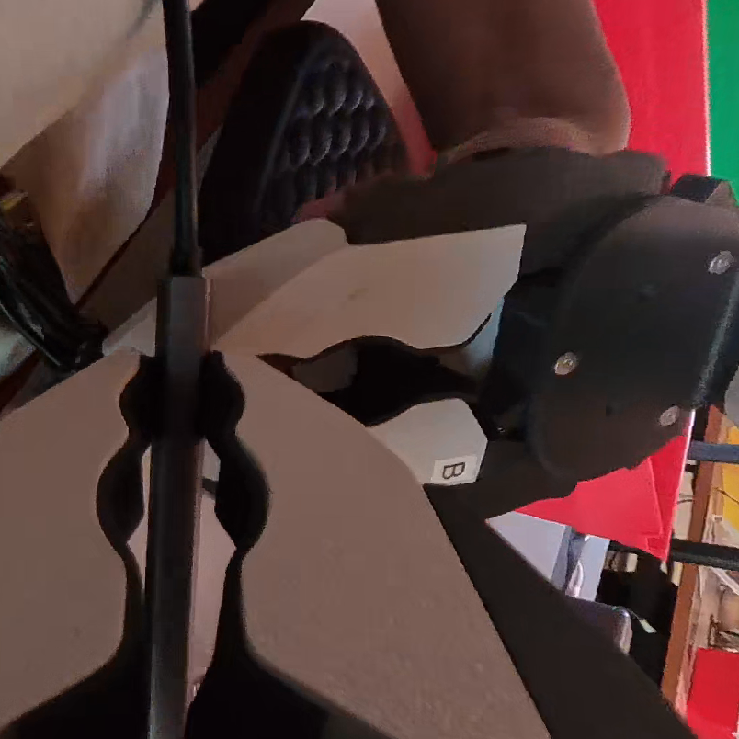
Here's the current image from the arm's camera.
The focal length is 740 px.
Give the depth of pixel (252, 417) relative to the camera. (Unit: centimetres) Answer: Approximately 10.7 cm.
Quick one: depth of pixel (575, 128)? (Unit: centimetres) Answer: 24.8 cm or so.
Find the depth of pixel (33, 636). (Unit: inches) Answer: That's 2.6 in.
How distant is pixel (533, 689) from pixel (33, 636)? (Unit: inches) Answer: ~1.9 in
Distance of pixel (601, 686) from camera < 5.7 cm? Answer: No.
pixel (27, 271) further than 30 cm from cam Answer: No.
